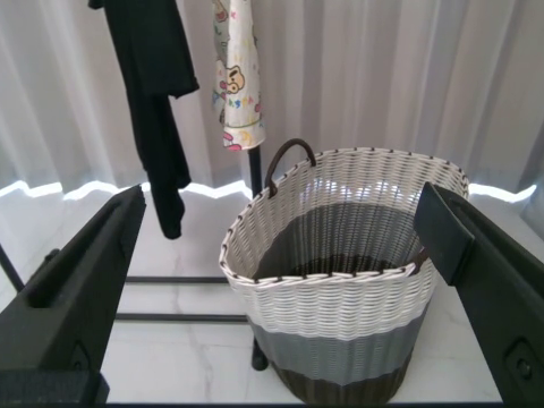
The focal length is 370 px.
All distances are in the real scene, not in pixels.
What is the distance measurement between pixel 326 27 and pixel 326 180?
59.8 centimetres

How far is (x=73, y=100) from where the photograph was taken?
4.484ft

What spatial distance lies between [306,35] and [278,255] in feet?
2.452

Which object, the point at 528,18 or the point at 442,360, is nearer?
the point at 442,360

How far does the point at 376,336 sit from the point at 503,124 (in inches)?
42.79

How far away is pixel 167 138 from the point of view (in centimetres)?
66.5

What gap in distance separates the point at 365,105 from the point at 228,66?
34.89 inches

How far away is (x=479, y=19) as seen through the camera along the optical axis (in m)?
1.142

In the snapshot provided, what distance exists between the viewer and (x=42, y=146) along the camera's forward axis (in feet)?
4.856

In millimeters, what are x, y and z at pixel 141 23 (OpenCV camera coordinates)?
(-181, -249, 496)

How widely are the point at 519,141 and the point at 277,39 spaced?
36.75 inches

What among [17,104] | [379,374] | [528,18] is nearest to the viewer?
[379,374]

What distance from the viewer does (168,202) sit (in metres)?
0.724

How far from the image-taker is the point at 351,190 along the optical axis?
88.5cm

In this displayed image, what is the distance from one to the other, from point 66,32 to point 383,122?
1.156m

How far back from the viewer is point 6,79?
1322mm

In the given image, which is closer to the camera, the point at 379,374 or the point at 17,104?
the point at 379,374

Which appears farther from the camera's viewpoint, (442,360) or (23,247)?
(23,247)

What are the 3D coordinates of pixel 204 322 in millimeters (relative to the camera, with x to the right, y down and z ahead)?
(-191, 331, 1022)

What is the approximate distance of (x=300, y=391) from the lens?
787 mm

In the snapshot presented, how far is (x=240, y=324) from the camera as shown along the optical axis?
1.012 metres

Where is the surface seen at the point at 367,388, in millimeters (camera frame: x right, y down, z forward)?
(184, 357, 720)

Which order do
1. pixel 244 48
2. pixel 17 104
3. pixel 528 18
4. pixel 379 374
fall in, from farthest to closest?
1. pixel 17 104
2. pixel 528 18
3. pixel 379 374
4. pixel 244 48
